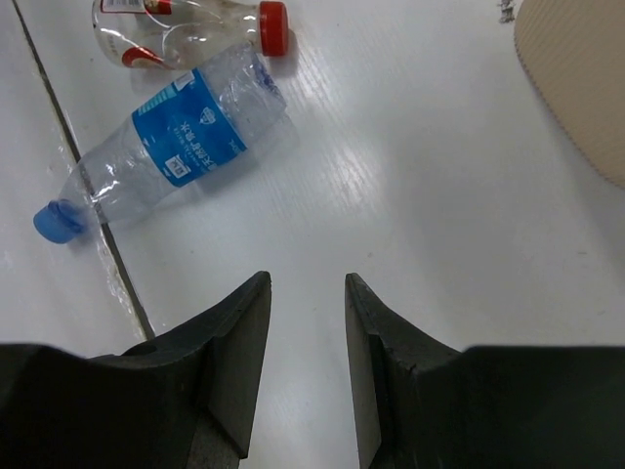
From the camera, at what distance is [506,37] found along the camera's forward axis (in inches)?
12.06

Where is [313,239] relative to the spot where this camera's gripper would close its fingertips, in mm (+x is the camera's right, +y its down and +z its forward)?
(0, -12, 166)

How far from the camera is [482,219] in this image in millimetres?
300

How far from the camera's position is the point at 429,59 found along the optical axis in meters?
0.313

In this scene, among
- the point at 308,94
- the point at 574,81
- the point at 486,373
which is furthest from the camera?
the point at 308,94

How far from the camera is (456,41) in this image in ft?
1.020

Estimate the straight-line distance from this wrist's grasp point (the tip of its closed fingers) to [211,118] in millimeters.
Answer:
179

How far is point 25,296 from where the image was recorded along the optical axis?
34.0 cm

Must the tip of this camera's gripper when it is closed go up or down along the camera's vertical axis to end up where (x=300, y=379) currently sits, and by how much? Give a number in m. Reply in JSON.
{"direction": "down", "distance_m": 0.101}

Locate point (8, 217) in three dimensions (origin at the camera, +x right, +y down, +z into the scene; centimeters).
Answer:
(-28.6, -1.3, 34.6)

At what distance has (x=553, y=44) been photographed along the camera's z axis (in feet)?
0.847

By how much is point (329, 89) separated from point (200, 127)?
11.3cm

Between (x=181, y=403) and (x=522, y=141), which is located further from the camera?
(x=522, y=141)

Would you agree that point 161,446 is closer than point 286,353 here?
Yes

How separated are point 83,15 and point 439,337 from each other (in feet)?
1.402

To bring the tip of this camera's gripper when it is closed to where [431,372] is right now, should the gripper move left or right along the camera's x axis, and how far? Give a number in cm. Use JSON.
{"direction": "right", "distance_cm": 1.8}

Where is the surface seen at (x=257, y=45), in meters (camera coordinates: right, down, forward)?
(-0.051, -0.149, 0.305)

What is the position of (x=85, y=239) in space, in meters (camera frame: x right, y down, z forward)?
(-0.209, 0.007, 0.336)

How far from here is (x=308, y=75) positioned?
1.063ft

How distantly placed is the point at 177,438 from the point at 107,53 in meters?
0.336

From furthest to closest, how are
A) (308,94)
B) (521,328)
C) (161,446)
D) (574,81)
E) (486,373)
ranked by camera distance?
(308,94)
(521,328)
(574,81)
(161,446)
(486,373)

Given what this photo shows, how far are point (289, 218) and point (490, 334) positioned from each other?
183 mm

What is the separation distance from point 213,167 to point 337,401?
208 millimetres

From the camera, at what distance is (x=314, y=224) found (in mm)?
316

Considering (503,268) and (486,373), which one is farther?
(503,268)

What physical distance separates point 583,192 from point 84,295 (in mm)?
421

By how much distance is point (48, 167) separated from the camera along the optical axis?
0.345 meters
